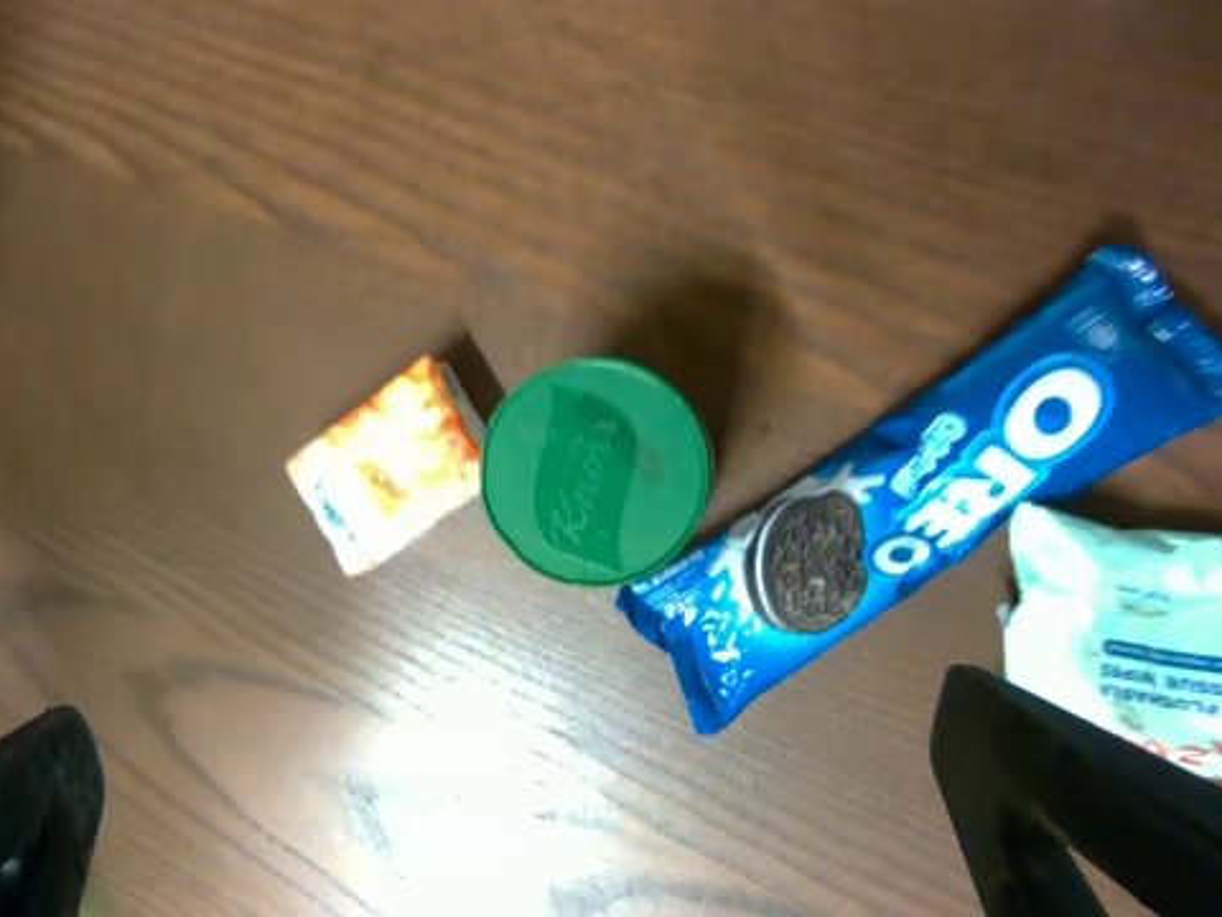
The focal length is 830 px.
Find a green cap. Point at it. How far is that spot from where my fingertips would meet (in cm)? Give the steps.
Where the fingertips would meet: at (492, 758), depth: about 9.5 cm
Green cap: at (594, 436), depth: about 23.4 cm
Ahead = object depth - fingertip depth = 23.4 - 9.5 = 13.9 cm
Right of the fingertips: about 2.9 cm
Down from the fingertips: about -4.0 cm
Distance = sqrt(ahead^2 + right^2 + down^2) = sqrt(13.9^2 + 2.9^2 + (-4.0)^2) = 14.8 cm
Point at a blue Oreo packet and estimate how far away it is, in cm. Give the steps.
Pixel: (1108, 373)
Edge pixels: (656, 642), (1194, 317)
Span in the image = sqrt((1194 - 656)^2 + (642 - 317)^2) = 629 px
Physical span: about 19.5 cm
Depth = focal length * physical span / span in the image = 830 * 19.5 / 629 = 25.7 cm
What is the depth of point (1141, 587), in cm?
25.0
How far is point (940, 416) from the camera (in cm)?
26.6
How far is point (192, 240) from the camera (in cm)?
36.2
